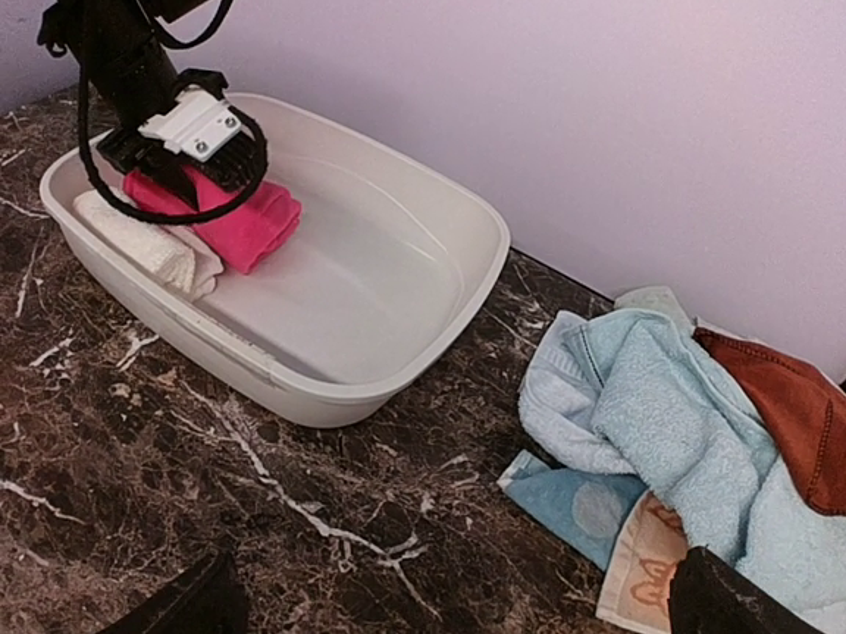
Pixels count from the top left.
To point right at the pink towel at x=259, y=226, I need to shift 157 mm to the left and 1 mm up.
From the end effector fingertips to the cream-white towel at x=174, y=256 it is 307 mm.
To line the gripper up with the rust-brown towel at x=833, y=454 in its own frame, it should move 271 mm to the right and 117 mm down.
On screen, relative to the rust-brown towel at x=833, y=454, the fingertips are lower.
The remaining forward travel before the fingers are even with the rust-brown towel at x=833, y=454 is 158 mm.
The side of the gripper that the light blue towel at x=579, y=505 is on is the right.
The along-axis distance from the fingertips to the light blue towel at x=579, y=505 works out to 186 mm.
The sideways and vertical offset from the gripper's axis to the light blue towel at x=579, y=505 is 85 mm to the right and 168 mm down.
